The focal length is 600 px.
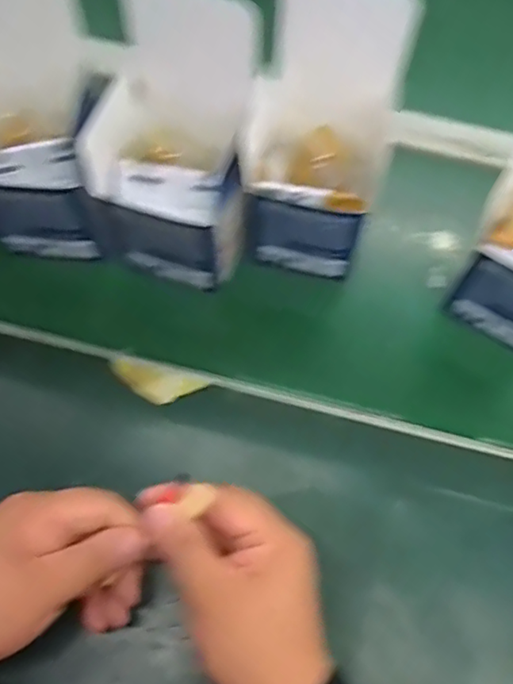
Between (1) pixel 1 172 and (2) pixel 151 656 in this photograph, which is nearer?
(2) pixel 151 656

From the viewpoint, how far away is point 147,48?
0.389 metres

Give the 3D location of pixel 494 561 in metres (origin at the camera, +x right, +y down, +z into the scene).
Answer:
(0.158, 0.146, 0.383)

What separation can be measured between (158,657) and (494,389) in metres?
0.323

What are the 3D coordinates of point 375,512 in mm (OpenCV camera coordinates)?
(81, 116, 399)

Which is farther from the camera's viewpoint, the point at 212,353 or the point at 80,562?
the point at 212,353

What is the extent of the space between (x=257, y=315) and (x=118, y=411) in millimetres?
137

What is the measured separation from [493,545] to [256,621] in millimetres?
180

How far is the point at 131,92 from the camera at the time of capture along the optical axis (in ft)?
1.320

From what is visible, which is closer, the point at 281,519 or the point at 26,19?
the point at 281,519

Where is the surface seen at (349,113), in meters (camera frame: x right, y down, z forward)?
(0.064, -0.154, 0.410)

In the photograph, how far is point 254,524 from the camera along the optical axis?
0.323m

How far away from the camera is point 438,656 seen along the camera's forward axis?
36.6cm

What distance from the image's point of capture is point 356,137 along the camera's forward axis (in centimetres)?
41.4

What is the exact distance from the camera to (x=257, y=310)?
1.639 feet

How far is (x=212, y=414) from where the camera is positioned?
43.1cm

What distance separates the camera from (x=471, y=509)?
394 millimetres

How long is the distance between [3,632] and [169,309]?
25.1 cm

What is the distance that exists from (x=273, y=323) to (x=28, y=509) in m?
0.246

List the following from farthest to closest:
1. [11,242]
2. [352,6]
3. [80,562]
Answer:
[11,242] → [352,6] → [80,562]

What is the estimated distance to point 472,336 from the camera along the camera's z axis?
48.6 centimetres

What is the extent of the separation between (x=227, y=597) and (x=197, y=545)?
0.103 feet

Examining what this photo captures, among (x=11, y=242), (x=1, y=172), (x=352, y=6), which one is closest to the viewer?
(x=352, y=6)
